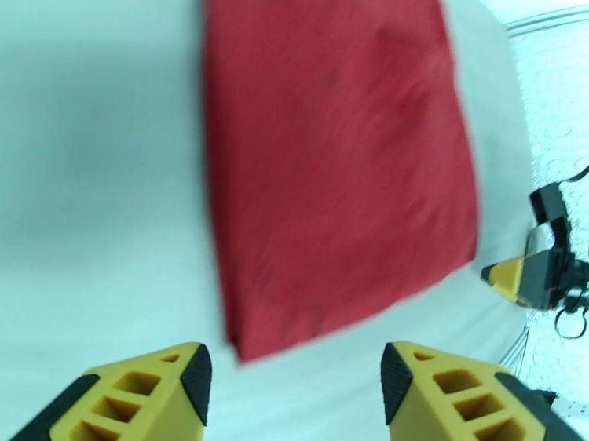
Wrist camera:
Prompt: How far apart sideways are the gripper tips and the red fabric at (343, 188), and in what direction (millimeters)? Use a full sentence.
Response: Relative to the jaws, the side-to-side position of the red fabric at (343, 188) is 38 millimeters right.

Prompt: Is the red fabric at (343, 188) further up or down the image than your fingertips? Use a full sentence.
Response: The red fabric at (343, 188) is further up in the image.

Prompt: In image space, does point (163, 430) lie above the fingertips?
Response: No.

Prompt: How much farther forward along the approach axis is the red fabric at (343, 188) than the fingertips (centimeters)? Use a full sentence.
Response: The approach depth from the fingertips to the red fabric at (343, 188) is about 14.4 centimeters.

